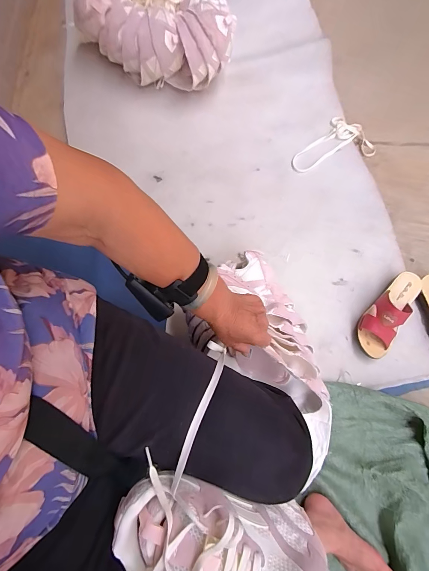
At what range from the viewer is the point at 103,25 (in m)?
0.869

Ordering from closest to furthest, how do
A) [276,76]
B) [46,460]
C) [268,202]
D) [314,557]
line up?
1. [46,460]
2. [314,557]
3. [268,202]
4. [276,76]

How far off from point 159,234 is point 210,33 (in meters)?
0.770

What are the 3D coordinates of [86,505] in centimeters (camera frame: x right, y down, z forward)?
(-15.2, 26.3, 34.3)

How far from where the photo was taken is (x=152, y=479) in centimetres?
30.6

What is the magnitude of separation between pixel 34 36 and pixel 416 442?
150.1 centimetres

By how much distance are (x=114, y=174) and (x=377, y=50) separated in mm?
1135

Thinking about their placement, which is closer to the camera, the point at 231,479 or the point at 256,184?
the point at 231,479

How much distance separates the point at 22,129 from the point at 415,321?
827mm

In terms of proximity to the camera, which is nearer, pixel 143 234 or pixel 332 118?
pixel 143 234

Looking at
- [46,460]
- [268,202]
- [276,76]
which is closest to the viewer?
[46,460]

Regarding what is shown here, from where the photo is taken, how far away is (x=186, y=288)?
14.03 inches

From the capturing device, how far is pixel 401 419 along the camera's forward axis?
0.660m

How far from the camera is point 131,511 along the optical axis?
0.291m

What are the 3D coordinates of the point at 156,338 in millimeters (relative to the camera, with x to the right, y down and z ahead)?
(-69, 66, 363)

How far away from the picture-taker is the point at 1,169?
0.189m

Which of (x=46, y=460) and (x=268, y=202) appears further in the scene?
(x=268, y=202)

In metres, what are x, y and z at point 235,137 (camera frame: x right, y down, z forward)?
(0.061, -0.422, 0.937)

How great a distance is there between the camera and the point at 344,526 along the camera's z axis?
555 millimetres

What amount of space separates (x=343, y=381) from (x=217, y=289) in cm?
47.4

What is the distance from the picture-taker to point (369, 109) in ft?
3.063

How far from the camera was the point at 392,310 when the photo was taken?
2.210 feet

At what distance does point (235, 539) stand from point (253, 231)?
69.1 cm
